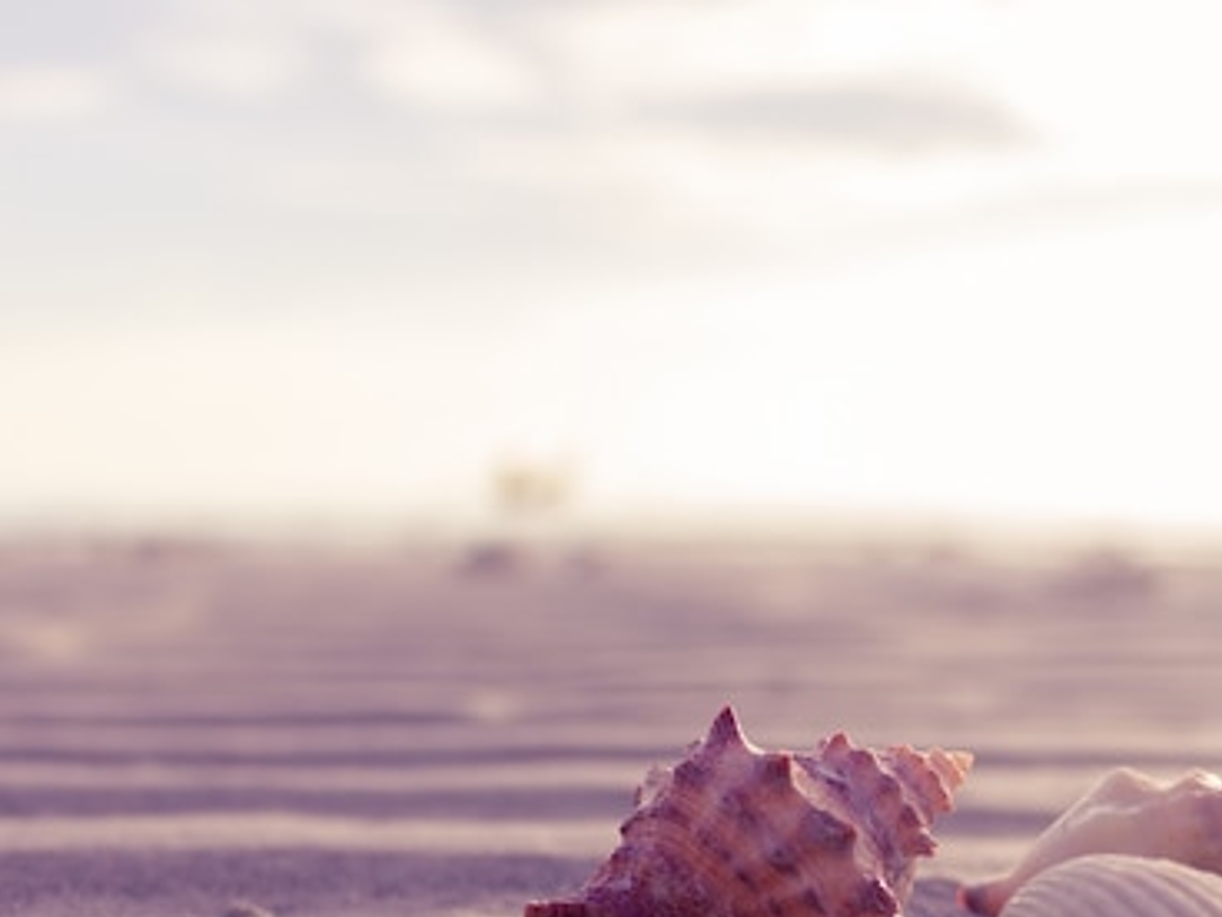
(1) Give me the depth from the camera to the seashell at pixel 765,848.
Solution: approximately 377 mm
